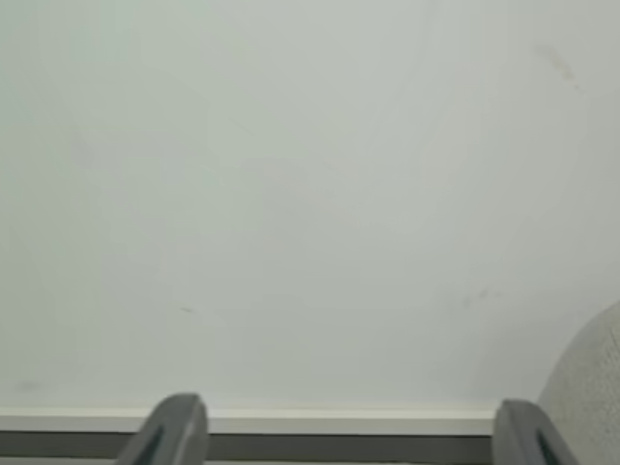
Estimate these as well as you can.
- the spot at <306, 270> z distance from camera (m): 0.720
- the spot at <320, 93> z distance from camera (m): 0.660
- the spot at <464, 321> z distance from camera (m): 0.715
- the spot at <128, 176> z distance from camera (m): 0.710
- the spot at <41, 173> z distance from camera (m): 0.721
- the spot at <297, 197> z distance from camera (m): 0.694
